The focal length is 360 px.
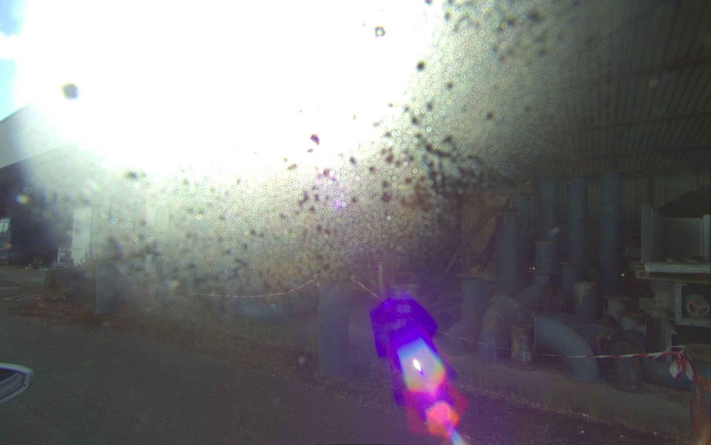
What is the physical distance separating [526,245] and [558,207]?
0.85 metres

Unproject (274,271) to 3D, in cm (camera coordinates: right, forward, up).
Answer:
(-166, 739, -83)

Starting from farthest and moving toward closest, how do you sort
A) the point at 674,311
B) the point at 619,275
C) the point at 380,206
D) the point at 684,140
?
the point at 380,206 → the point at 684,140 → the point at 619,275 → the point at 674,311

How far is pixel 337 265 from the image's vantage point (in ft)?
27.9

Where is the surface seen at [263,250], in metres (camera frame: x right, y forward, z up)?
(-1.74, 6.89, -0.38)

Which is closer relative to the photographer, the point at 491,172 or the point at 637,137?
the point at 637,137

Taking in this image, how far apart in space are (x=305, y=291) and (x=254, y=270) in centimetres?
105

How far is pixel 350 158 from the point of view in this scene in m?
15.3

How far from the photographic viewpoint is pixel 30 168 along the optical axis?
2130cm

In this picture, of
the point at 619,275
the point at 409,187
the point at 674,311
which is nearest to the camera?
the point at 674,311

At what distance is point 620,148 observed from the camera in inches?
481

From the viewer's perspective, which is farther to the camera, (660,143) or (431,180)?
(431,180)

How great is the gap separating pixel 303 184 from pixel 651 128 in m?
15.2

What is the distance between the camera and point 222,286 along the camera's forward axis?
21.9 feet

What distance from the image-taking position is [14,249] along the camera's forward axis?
1656 centimetres

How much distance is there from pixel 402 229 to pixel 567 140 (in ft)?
32.0

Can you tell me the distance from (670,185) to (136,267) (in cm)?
1814

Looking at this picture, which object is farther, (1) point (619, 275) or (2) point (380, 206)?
(2) point (380, 206)

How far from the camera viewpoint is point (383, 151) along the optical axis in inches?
556

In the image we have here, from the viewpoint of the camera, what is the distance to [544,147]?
41.3 feet

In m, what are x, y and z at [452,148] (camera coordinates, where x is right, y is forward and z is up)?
(3.40, 12.80, 2.72)

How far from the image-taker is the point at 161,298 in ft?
22.4

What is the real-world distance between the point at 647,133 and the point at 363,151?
30.0 feet
